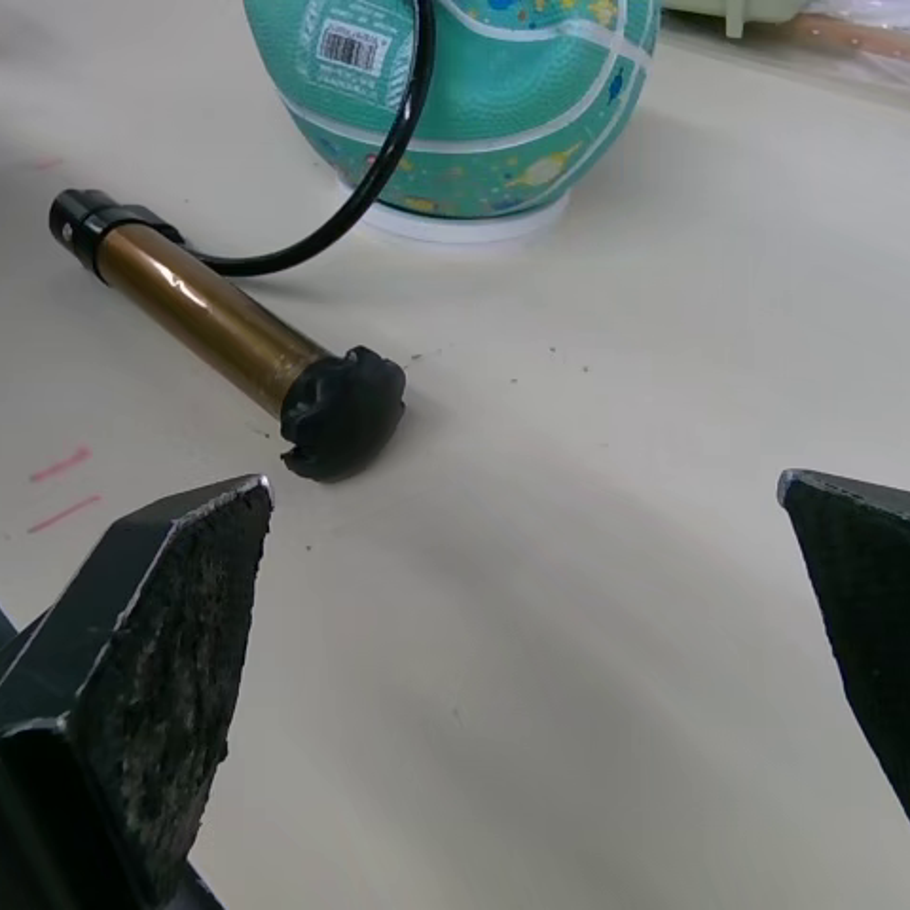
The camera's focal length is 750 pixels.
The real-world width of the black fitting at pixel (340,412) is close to 34 mm.
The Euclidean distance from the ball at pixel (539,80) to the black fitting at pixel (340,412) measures 145 mm.
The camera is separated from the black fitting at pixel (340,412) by 225 mm.
